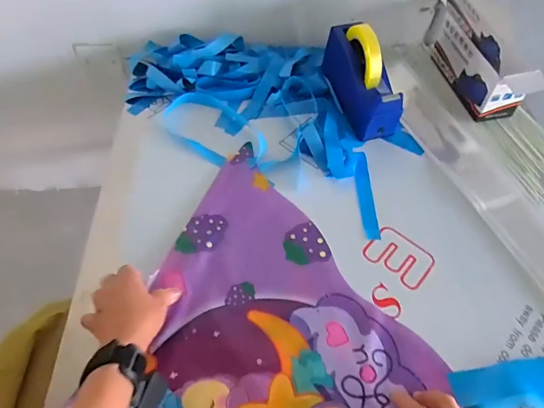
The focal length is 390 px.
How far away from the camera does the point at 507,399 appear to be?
0.460m

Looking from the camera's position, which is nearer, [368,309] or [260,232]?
[368,309]

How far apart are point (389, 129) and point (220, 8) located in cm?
58.9

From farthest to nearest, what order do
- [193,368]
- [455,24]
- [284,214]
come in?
[455,24]
[284,214]
[193,368]

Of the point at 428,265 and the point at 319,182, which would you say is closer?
the point at 428,265

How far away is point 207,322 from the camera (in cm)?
51.6

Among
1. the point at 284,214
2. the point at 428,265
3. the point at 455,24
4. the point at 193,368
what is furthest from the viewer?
the point at 455,24

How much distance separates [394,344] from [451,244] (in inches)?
6.95

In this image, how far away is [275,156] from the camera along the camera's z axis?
0.672m

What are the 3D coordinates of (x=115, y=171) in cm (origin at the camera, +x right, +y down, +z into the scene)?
(-26.5, -5.5, 67.4)

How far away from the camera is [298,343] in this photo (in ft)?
1.638

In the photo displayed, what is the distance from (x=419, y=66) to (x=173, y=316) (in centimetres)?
68.6

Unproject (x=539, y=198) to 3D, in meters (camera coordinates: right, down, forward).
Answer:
(0.429, -0.008, 0.623)

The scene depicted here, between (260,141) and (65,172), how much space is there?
0.831 meters

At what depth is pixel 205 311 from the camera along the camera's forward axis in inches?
20.56

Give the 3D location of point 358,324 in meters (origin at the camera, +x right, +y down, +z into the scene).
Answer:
(0.113, 0.158, 0.513)

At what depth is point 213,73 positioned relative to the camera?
77.5 centimetres

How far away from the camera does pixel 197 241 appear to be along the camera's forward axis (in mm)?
582

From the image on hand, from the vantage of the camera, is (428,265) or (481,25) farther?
(481,25)

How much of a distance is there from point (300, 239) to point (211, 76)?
0.389 m

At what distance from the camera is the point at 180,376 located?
47.9 cm

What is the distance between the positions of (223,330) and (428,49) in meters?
0.726

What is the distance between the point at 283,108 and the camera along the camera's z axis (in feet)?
2.439
